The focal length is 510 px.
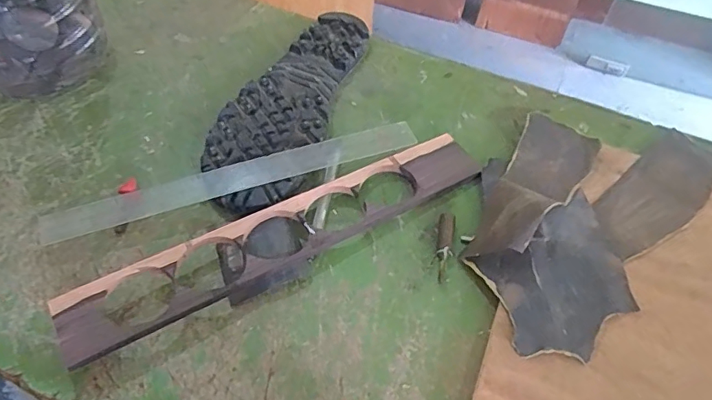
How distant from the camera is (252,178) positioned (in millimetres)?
419

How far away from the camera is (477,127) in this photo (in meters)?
0.495

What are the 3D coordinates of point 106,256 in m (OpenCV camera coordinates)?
(-0.192, 0.043, 0.391)

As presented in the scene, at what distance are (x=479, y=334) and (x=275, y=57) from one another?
34.1 centimetres

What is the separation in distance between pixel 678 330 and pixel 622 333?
43 millimetres

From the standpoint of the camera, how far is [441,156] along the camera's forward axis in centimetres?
46.1

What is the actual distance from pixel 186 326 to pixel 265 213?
10.1 centimetres

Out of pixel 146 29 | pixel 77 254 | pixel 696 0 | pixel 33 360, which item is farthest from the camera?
pixel 696 0

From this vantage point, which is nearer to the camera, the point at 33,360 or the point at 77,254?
the point at 33,360

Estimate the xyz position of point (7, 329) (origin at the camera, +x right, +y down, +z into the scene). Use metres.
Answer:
(-0.240, 0.089, 0.351)

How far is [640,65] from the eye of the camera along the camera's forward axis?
222.3 cm

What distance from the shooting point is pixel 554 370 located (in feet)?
1.113

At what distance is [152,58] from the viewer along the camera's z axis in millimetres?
537

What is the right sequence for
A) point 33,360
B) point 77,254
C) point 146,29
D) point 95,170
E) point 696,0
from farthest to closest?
1. point 696,0
2. point 146,29
3. point 95,170
4. point 77,254
5. point 33,360

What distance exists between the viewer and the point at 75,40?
46.7cm

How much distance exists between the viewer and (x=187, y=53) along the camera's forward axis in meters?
0.546

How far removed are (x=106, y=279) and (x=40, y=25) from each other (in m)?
0.242

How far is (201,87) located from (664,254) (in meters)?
0.439

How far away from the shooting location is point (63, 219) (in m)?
0.396

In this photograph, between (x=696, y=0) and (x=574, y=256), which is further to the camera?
(x=696, y=0)

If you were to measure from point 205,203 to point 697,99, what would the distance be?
242.5 centimetres

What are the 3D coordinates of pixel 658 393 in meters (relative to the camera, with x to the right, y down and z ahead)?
(0.192, 0.123, 0.335)

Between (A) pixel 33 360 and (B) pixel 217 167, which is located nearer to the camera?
(A) pixel 33 360
